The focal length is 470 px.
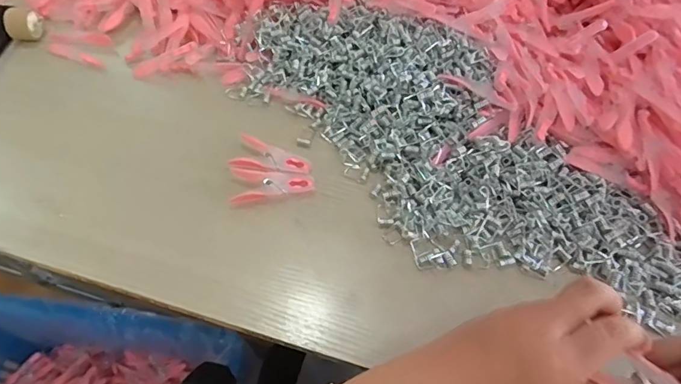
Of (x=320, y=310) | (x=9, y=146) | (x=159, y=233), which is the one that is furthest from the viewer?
(x=9, y=146)

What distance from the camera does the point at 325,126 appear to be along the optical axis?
475 mm

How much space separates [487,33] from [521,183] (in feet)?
0.53

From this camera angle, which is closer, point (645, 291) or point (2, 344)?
point (645, 291)

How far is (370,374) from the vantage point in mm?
284

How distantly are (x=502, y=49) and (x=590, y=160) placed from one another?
0.444 ft

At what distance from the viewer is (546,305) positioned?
26.7 centimetres

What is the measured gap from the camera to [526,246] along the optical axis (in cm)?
40.6

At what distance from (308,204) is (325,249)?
0.152 feet

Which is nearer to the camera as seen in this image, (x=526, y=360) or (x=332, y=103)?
(x=526, y=360)

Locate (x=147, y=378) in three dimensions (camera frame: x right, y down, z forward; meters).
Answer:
(-0.330, 0.318, 0.797)

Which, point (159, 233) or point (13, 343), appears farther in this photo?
point (13, 343)

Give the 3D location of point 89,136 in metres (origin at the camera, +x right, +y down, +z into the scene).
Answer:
(-0.259, -0.057, 0.477)

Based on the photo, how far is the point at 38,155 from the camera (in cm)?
46.3

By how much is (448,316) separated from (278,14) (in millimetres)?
363

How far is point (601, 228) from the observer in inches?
16.16

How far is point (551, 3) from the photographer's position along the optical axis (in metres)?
0.52

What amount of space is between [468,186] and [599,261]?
12.4 centimetres

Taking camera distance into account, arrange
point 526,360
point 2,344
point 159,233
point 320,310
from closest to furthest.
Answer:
point 526,360, point 320,310, point 159,233, point 2,344

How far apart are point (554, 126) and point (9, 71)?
585mm

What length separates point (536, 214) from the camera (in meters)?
0.41

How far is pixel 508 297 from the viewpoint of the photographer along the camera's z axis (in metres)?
0.39

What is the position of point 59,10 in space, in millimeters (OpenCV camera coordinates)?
(-349, -225, 571)
